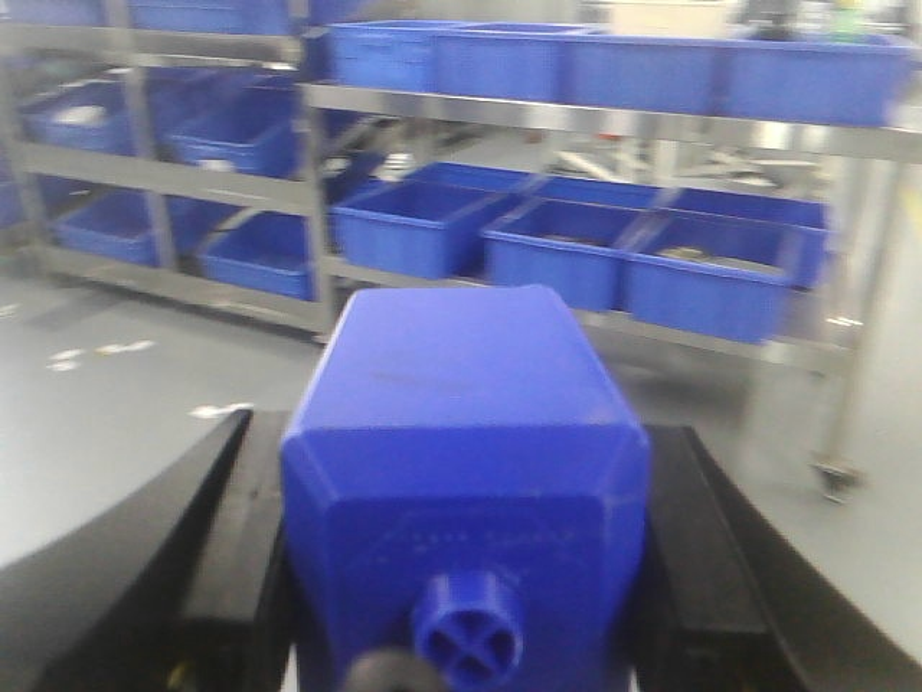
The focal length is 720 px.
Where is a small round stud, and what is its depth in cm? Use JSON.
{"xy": [468, 650], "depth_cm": 8.0}
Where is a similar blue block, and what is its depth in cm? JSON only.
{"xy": [468, 449], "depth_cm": 8.4}
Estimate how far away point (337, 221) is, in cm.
210.4
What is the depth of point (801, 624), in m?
0.071
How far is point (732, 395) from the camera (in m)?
2.236
